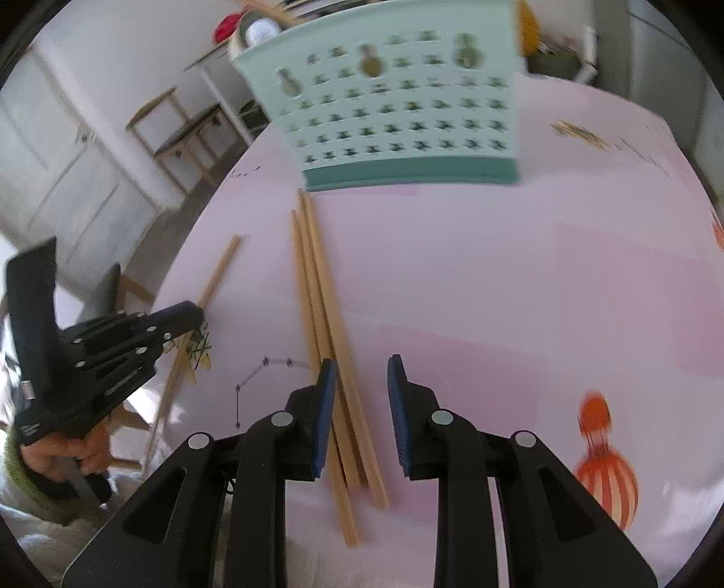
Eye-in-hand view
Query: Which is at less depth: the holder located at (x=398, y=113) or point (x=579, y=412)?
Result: point (x=579, y=412)
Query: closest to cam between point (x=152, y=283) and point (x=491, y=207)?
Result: point (x=491, y=207)
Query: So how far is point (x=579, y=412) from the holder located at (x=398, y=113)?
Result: 20 cm
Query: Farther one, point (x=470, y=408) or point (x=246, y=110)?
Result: point (x=246, y=110)
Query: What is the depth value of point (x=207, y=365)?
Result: 18 cm
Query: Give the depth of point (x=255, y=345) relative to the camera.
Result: 17 cm
